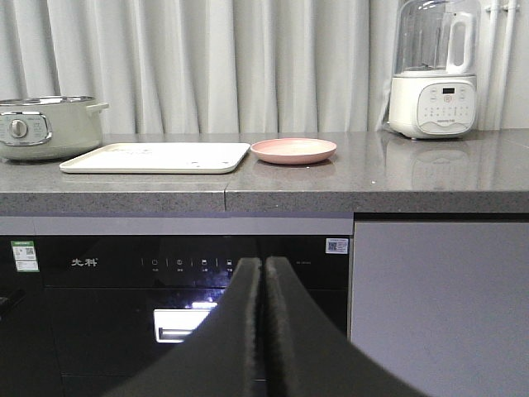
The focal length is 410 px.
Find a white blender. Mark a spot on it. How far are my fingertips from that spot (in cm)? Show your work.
Where the fingertips would meet: at (264, 289), depth: about 12.0 cm
White blender: at (434, 101), depth: about 106.3 cm
Forward = object depth - fingertip depth = 106.3 - 12.0 = 94.3 cm
Right of the fingertips: about 43.9 cm
Down from the fingertips: about -25.1 cm
Total distance = sqrt(forward^2 + right^2 + down^2) = sqrt(94.3^2 + 43.9^2 + (-25.1)^2) = 107.0 cm
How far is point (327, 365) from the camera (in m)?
0.067
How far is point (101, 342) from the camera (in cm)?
84.7
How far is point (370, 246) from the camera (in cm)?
74.3
